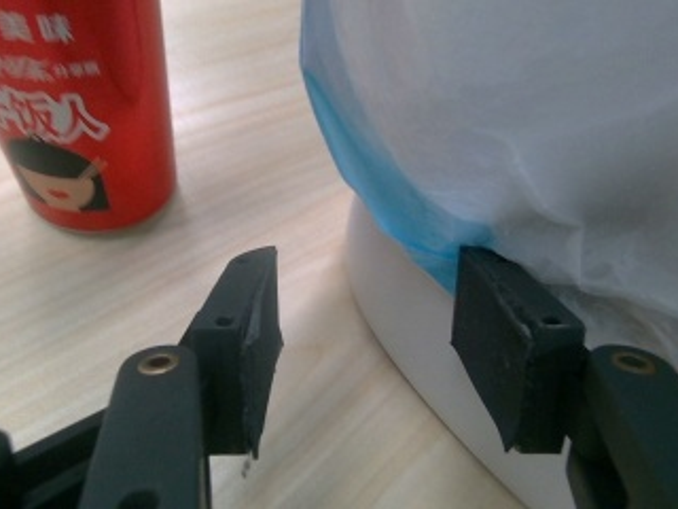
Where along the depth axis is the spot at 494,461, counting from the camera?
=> ~142 mm
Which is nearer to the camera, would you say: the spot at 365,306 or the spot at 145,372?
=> The spot at 145,372
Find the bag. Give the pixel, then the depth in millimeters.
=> 594,136, 67 mm
